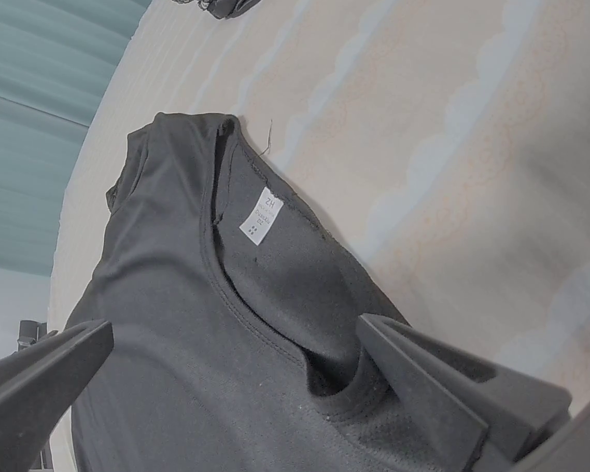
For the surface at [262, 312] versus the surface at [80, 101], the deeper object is the surface at [80, 101].
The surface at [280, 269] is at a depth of 15.0 centimeters.
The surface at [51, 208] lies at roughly 145.1 centimeters from the camera.
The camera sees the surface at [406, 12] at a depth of 11.9 centimeters.
